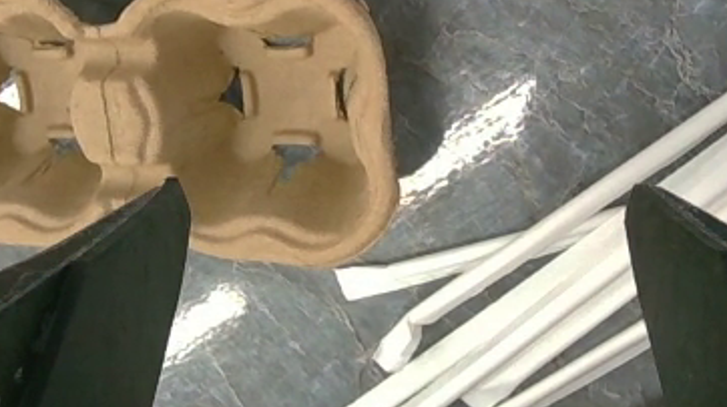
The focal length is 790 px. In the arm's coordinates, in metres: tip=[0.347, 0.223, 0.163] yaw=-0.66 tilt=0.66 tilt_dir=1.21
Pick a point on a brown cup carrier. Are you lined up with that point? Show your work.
Brown cup carrier: pixel (141, 117)
Going straight down, the gripper lands at: (497, 59)
Error right in the image ~ -0.122 m
Error up in the image ~ -0.017 m
Image right, in the arm's axes = (cos(yaw), sin(yaw)) = (cos(-0.66), sin(-0.66)) = (0.790, -0.613)
Image up, in the arm's axes = (-sin(yaw), cos(yaw)) = (0.613, 0.790)
Move = error right * image right + error up * image up = -0.122 * (0.790, -0.613) + (-0.017) * (0.613, 0.790) = (-0.107, 0.061) m
Target = tip + move = (0.347, 0.223) + (-0.107, 0.061) = (0.240, 0.284) m
Distance to move = sqrt((-0.107)**2 + 0.061**2) = 0.123 m
Lined up (within 0.02 m)? 0.123 >= 0.02, so no
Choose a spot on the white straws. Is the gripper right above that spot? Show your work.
White straws: pixel (597, 259)
Going straight down, the gripper lands at: (497, 59)
Error right in the image ~ 0.040 m
Error up in the image ~ -0.073 m
Image right, in the arm's axes = (cos(yaw), sin(yaw)) = (cos(-0.66), sin(-0.66)) = (0.790, -0.613)
Image up, in the arm's axes = (-sin(yaw), cos(yaw)) = (0.613, 0.790)
Move = error right * image right + error up * image up = 0.040 * (0.790, -0.613) + (-0.073) * (0.613, 0.790) = (-0.013, -0.082) m
Target = tip + move = (0.347, 0.223) + (-0.013, -0.082) = (0.334, 0.141) m
Distance to move = sqrt((-0.013)**2 + (-0.082)**2) = 0.083 m
Lined up (within 0.02 m)? 0.083 >= 0.02, so no
